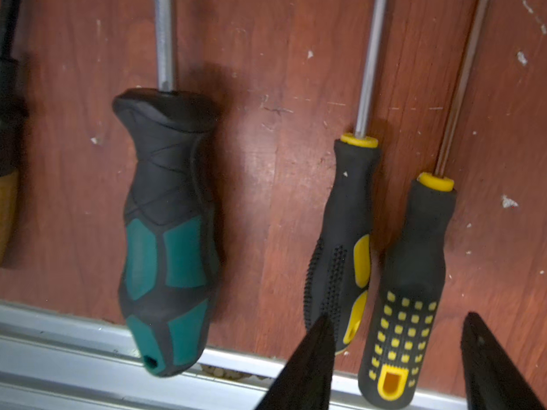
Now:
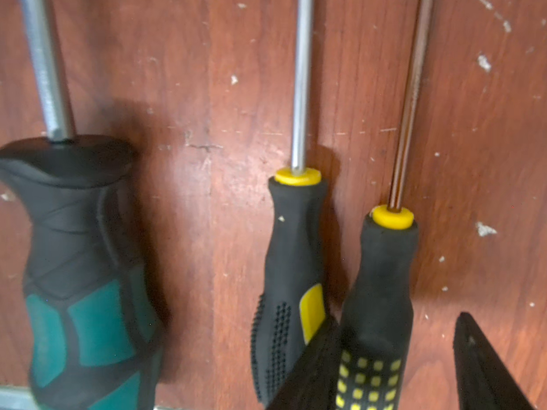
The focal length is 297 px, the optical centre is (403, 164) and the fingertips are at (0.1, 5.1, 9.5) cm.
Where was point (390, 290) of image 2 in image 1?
[432, 243]
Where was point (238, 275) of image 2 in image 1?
[291, 227]
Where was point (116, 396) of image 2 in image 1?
[188, 317]
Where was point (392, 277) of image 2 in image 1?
[435, 232]
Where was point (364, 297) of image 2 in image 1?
[410, 247]
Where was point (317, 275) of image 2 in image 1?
[369, 226]
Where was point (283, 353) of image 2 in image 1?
[338, 288]
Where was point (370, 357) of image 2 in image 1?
[412, 298]
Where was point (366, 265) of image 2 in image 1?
[412, 220]
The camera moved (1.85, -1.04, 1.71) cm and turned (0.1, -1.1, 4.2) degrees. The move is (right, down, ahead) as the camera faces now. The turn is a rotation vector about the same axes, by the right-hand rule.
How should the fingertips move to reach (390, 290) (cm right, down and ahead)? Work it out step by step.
Same point in image 1: (432, 243)
Lens distortion: small
Without the rotation = (432, 243) rotated by (-0.1, 1.1, -4.2) degrees = (444, 241)
Disparity in x = 444 - 390 = 54 px
Pixels from centre = 444 - 403 = 41 px
Depth = (focal length × move right - pixels from centre × move ahead) / disparity = (297 × 1.85 - 41 × 1.71) / 54 = (549.45 - 70.11) / 54 = 479.34 / 54 = 8.9 cm
Right of the camera ≈ -0.4 cm
Down from the camera ≈ 3.5 cm
Offset = (right, down, depth) - fingertips = (-0.4, 3.5, 8.9) - (0.1, 5.1, 9.5) = (-0.5, -1.6, -0.6) cm
Between the fingers? maybe
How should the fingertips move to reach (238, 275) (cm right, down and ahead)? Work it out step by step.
Same point in image 1: (291, 227)
Lens distortion: small
Without the rotation = (291, 227) rotated by (-0.1, 1.1, -4.2) degrees = (302, 235)
Disparity in x = 302 - 238 = 64 px
Pixels from centre = 302 - 403 = -101 px
Depth = (focal length × move right - pixels from centre × move ahead) / disparity = (297 × 1.85 - (-101) × 1.71) / 64 = (549.45 - (-172.71)) / 64 = 722.16 / 64 = 11.3 cm
Right of the camera ≈ -6.3 cm
Down from the camera ≈ 3.9 cm
Offset = (right, down, depth) - fingertips = (-6.3, 3.9, 11.3) - (0.1, 5.1, 9.5) = (-6.4, -1.2, 1.8) cm
Between the fingers? no
